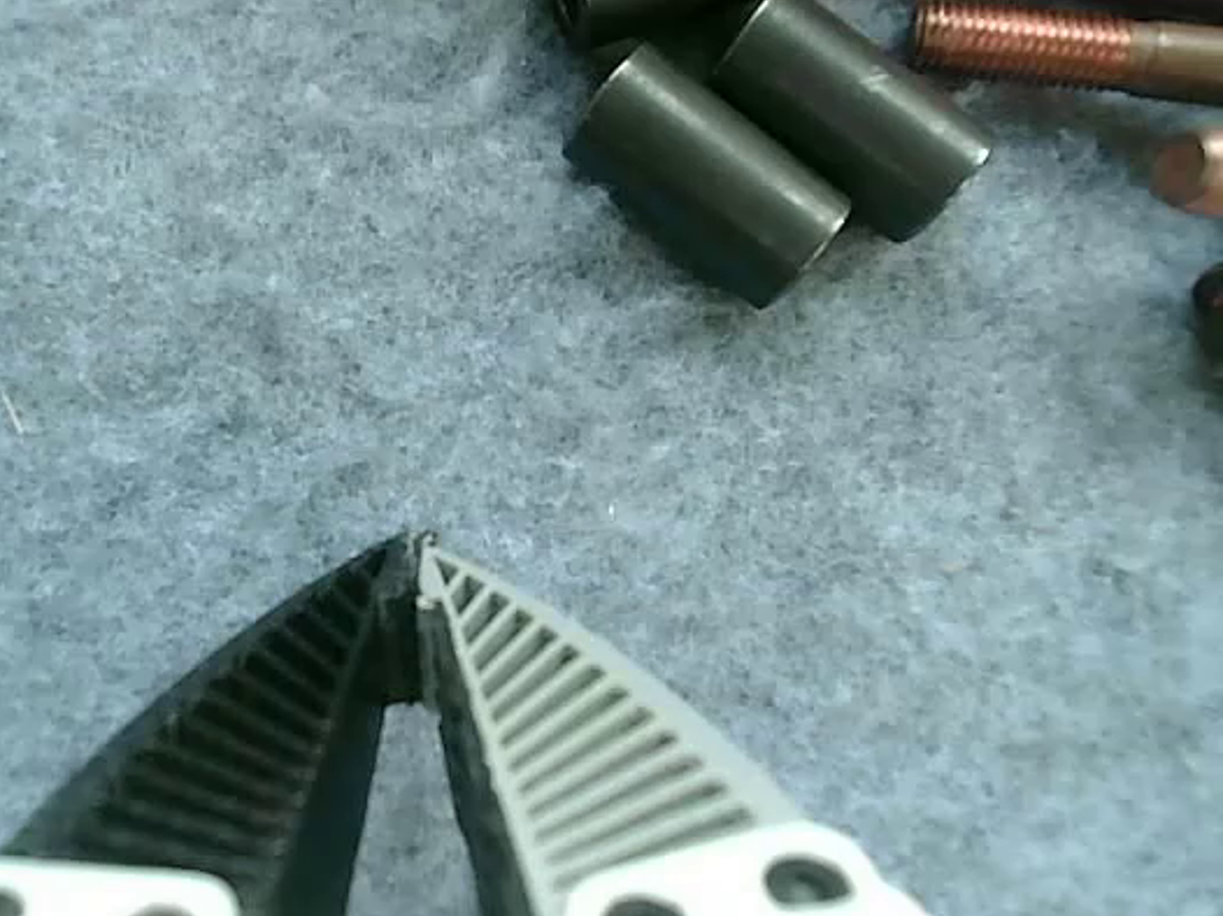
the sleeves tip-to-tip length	3.4 cm
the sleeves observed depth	13.4 cm
